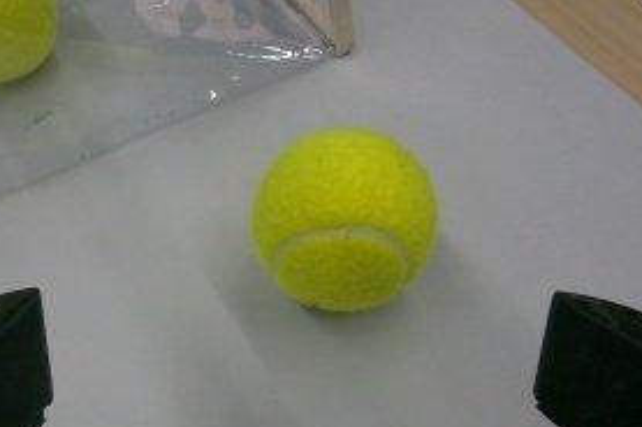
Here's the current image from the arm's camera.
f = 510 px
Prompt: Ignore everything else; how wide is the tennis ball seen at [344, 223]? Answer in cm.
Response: 6.2

